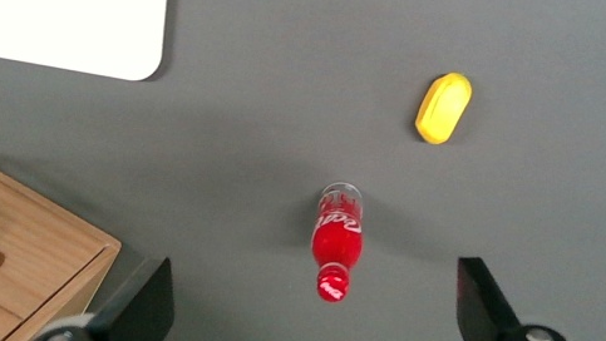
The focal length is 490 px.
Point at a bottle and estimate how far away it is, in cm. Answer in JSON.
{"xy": [338, 228], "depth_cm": 48.3}
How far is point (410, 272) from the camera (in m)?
0.616
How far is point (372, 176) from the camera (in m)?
0.590
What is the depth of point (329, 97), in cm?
57.1
